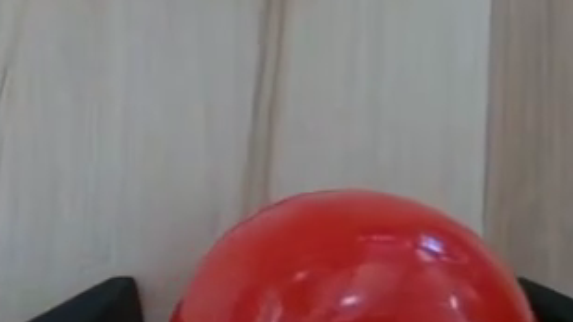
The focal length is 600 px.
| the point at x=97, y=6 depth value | 12 centimetres |
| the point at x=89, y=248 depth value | 11 centimetres |
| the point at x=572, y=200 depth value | 12 centimetres |
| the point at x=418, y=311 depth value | 7 centimetres |
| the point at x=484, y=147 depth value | 12 centimetres |
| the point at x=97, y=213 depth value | 11 centimetres |
